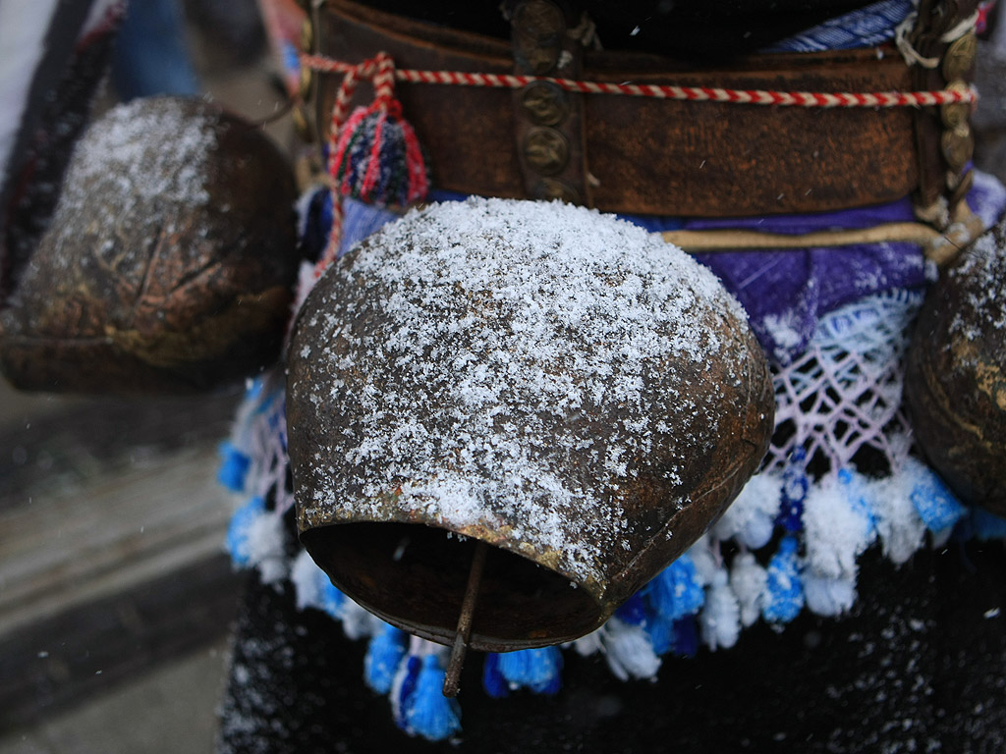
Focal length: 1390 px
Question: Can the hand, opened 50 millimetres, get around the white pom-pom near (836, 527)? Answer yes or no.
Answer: yes

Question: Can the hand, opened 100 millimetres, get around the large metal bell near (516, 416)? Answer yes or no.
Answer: no

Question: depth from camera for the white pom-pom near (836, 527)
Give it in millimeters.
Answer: The white pom-pom near (836, 527) sits 780 millimetres from the camera.

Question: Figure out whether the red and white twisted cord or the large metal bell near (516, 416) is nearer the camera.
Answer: The nearer to the camera, of the large metal bell near (516, 416) and the red and white twisted cord, is the large metal bell.

